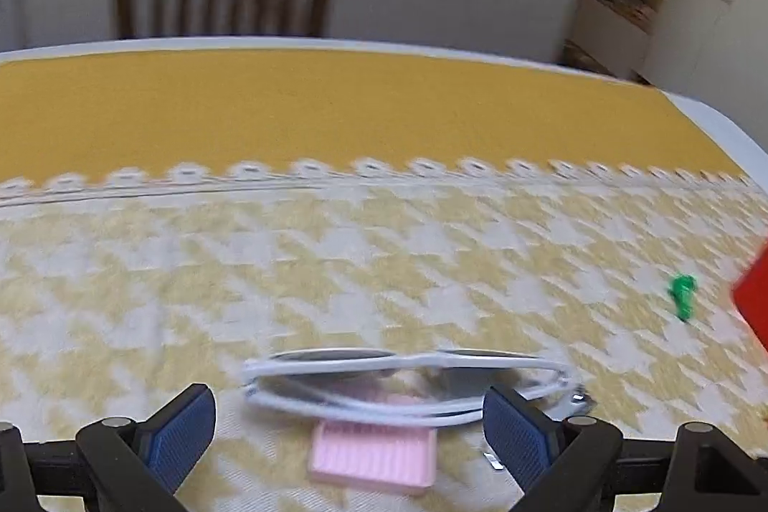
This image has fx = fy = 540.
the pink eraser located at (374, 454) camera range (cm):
18
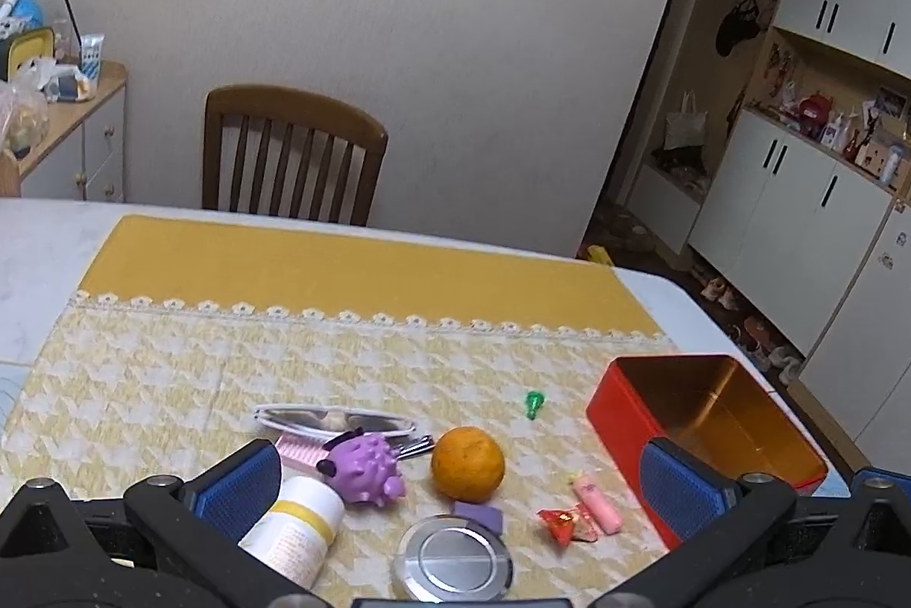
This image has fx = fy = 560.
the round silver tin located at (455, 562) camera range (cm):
33
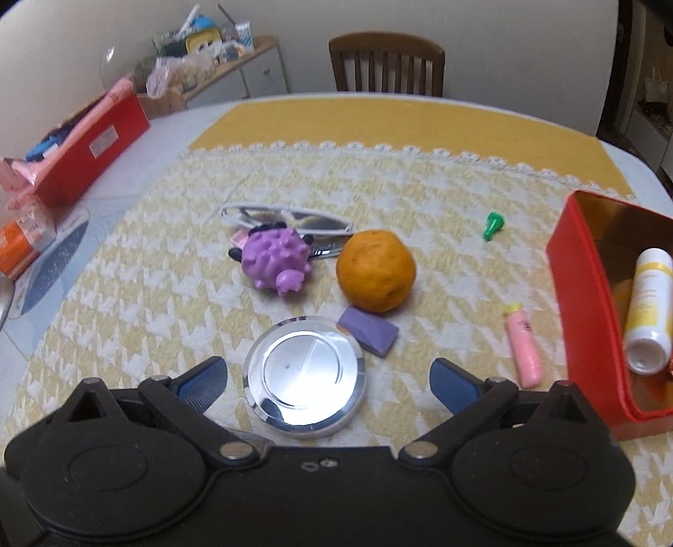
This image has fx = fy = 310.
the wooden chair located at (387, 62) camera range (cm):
88
